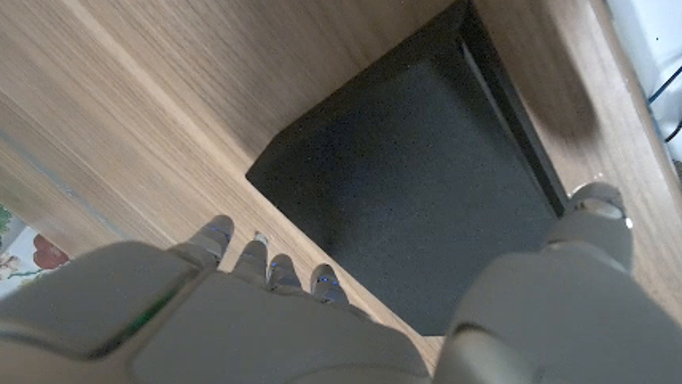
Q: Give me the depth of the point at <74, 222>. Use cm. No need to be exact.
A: 49 centimeters.
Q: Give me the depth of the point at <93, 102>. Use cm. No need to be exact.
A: 29 centimeters.
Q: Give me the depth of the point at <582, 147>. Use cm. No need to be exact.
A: 14 centimeters.
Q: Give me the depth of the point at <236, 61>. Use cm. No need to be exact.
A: 20 centimeters.
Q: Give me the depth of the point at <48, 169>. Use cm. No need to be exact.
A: 41 centimeters.
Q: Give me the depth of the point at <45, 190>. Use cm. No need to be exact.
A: 46 centimeters.
